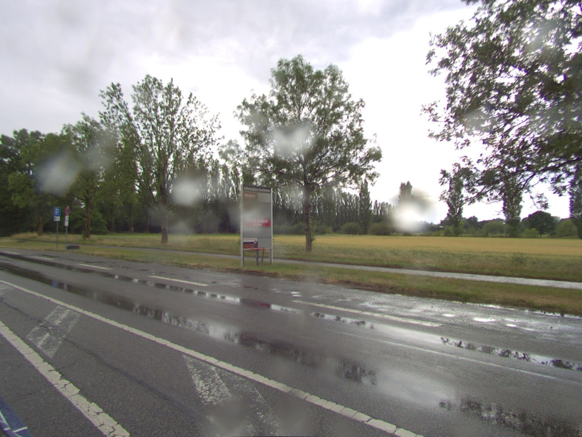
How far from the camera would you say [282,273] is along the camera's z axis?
1292cm

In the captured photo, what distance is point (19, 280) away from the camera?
9914 mm

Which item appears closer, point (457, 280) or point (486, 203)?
point (457, 280)

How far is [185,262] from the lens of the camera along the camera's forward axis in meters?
17.1

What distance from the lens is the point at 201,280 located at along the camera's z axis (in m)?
11.1

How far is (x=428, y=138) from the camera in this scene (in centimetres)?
1341

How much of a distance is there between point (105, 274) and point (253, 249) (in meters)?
5.59

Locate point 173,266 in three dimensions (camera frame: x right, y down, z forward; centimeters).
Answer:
(-543, 214, 1655)

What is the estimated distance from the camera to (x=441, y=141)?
13.2m

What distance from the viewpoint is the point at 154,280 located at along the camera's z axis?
10823mm

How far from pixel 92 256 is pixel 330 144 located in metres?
15.5

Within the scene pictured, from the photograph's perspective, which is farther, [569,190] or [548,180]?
[569,190]

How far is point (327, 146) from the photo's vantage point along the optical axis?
1740 cm

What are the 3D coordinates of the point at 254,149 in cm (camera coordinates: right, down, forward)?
(-213, -382, 2075)

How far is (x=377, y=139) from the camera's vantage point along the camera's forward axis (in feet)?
71.2

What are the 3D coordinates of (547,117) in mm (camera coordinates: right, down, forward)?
(7401, -2822, 10728)

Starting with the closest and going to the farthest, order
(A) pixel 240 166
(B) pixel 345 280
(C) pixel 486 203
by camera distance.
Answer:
1. (B) pixel 345 280
2. (C) pixel 486 203
3. (A) pixel 240 166

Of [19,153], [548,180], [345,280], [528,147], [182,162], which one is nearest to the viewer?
[345,280]

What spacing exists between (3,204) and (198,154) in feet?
122

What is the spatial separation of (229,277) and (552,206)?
13149 millimetres

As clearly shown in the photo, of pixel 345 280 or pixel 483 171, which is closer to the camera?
pixel 345 280

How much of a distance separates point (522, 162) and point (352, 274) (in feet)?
26.3

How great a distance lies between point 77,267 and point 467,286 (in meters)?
14.1
